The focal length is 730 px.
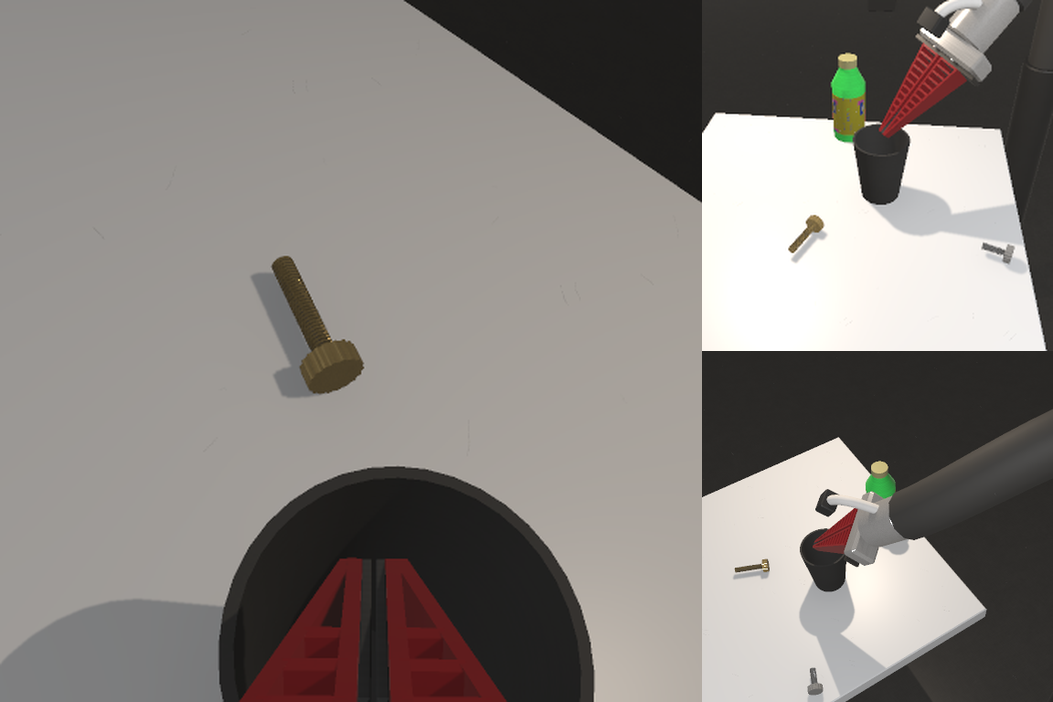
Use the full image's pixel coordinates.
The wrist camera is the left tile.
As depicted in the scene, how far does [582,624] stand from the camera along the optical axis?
160 mm

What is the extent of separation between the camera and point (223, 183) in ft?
1.152

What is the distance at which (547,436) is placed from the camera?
30.1 centimetres

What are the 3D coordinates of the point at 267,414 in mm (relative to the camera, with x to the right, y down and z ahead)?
(-32, 25, 286)

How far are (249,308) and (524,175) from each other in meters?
0.174

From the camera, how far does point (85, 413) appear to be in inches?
10.82

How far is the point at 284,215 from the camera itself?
0.346 m

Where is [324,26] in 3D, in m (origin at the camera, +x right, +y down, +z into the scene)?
(-0.016, -0.195, 0.436)

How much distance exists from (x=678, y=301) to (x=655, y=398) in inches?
2.50

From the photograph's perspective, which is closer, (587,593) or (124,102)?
(587,593)

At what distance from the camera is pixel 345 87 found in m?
0.407

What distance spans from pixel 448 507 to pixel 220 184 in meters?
0.225

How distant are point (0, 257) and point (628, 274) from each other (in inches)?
11.43

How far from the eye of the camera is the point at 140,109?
37.1cm

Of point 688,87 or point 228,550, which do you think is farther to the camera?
point 688,87

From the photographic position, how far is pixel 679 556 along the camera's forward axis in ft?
0.919
